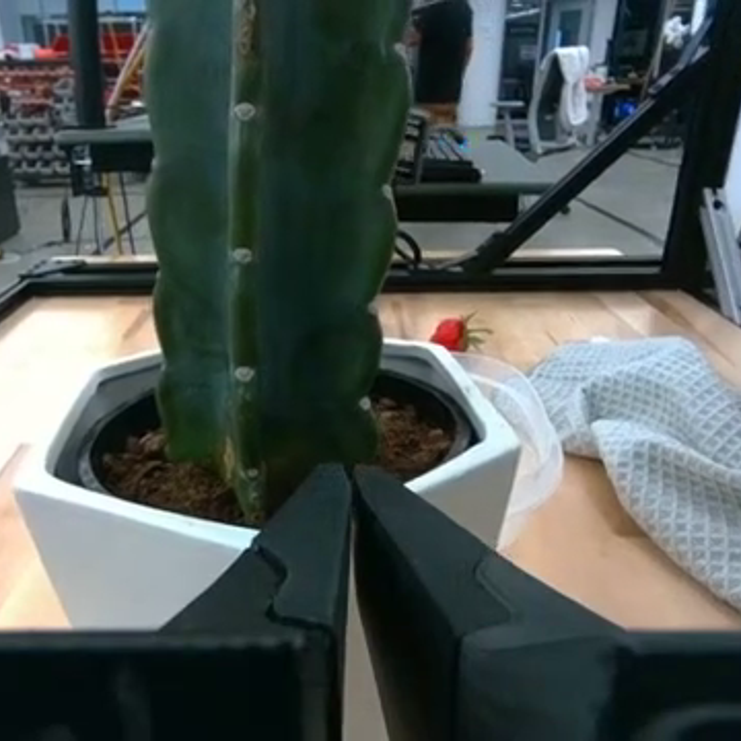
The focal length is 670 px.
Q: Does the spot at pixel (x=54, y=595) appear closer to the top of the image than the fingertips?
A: No.
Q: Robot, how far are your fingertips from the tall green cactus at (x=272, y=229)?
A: The fingertips are 7.2 centimeters from the tall green cactus at (x=272, y=229).
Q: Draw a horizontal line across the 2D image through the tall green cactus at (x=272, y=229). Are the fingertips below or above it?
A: In the 2D image, the fingertips are below the tall green cactus at (x=272, y=229).
